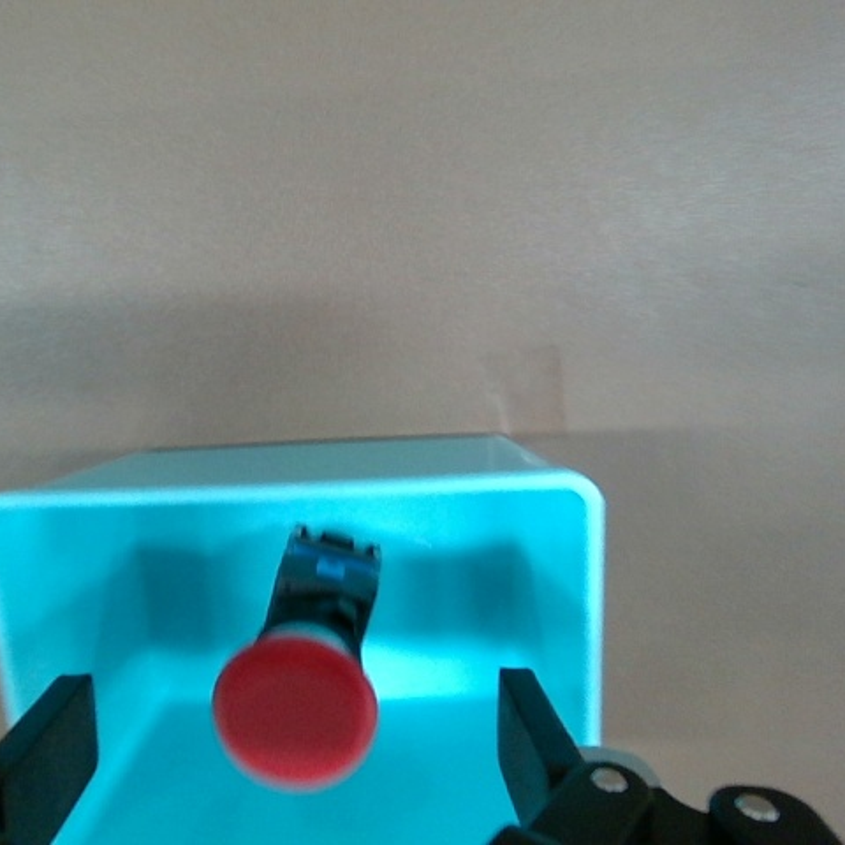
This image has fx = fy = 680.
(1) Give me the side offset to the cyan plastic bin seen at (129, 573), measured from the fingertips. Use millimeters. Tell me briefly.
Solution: Looks like 62 mm to the left.
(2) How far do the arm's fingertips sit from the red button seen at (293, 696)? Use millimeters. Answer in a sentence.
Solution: The gap is 9 mm.
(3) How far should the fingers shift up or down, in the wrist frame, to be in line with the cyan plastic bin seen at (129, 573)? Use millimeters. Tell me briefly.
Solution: Around 9 mm up, I think.
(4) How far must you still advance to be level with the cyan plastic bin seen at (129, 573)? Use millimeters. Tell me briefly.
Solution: Roughly 65 mm ahead of the tips.
